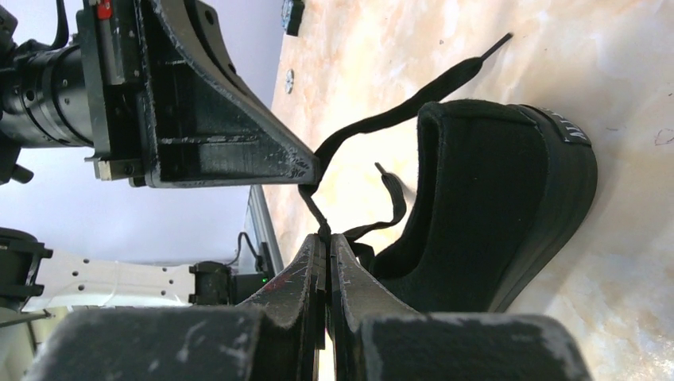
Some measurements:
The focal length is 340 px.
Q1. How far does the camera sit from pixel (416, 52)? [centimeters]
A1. 26

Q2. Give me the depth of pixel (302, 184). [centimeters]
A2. 19

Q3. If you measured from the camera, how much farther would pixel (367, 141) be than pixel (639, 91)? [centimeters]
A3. 19

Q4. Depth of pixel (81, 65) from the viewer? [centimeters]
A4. 17

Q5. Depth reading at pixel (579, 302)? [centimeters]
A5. 14

